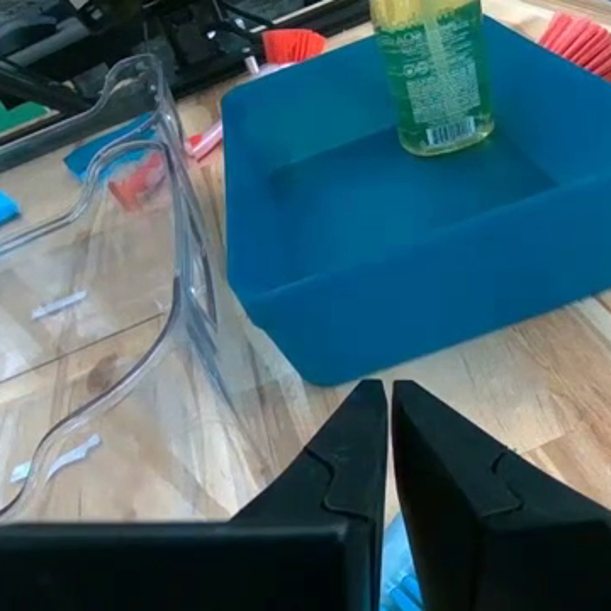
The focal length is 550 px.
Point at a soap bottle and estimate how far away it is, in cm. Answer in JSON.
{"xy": [430, 43], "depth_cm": 32.5}
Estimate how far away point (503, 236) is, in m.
0.210
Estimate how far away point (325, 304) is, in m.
0.213
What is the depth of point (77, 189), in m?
0.528
